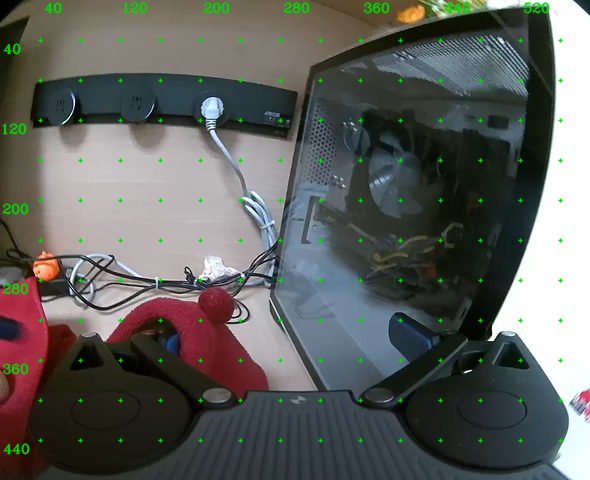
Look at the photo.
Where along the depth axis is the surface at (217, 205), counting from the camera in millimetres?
440
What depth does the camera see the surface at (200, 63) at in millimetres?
327
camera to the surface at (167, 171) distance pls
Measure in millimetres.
388
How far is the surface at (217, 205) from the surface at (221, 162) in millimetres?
72
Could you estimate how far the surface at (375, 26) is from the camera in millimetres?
386
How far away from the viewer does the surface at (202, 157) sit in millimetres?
400
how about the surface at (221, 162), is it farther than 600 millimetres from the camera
no
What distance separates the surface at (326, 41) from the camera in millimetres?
377
